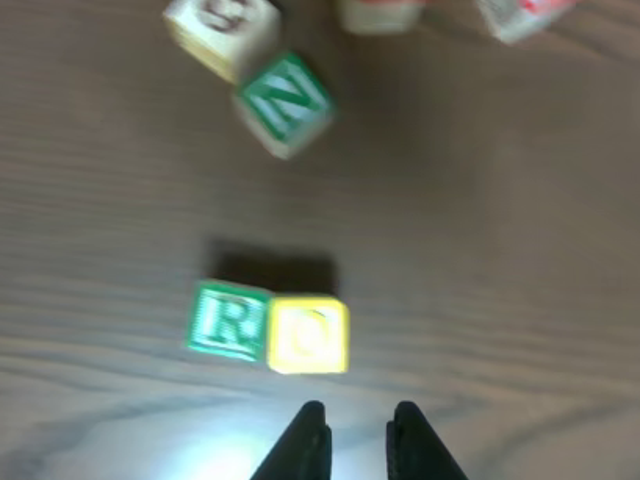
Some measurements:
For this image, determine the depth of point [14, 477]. About 22.4 cm from the camera.
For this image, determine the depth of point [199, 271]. About 23.5 cm from the camera.
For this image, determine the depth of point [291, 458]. About 7.0 cm from the camera.
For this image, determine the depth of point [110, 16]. About 23.5 cm from the camera.
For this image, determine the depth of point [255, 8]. About 21.1 cm from the camera.
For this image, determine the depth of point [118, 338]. About 23.0 cm from the camera.
